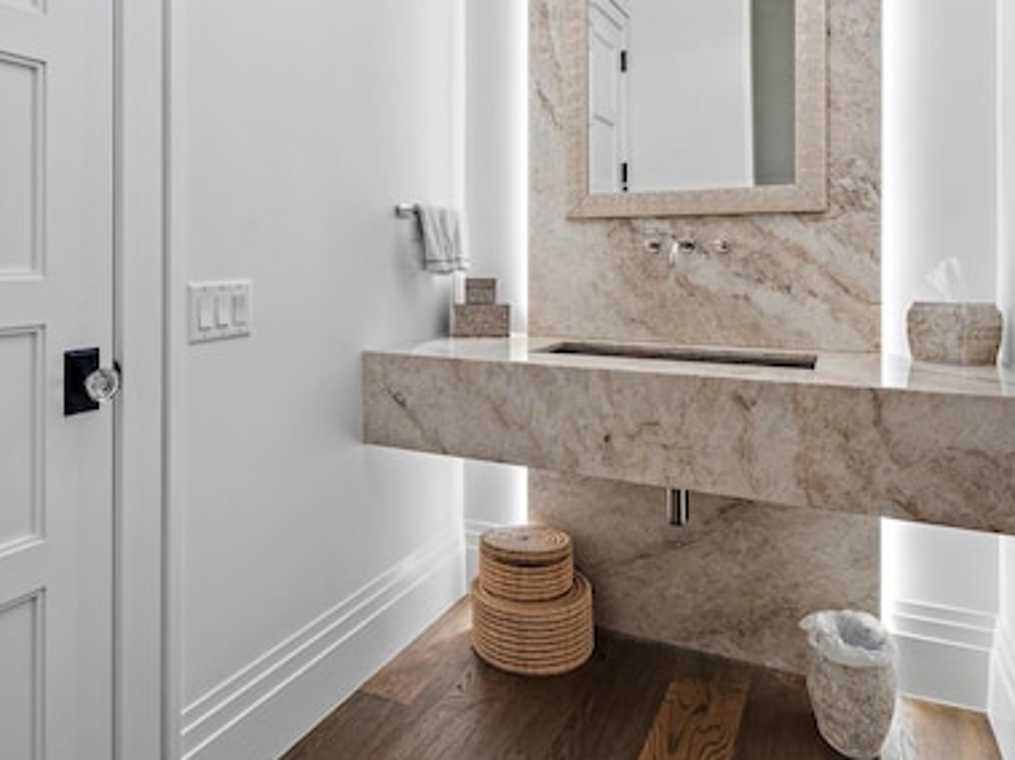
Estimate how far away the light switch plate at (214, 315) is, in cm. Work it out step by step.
Opposite edges: (187, 312), (251, 312)
Real size: about 12.7 cm
Size in the image = 251 - 187 = 64 px
Focal length: about 770 px
Depth = focal length * real size / size in the image = 770 * 12.7 / 64 = 152.8 cm
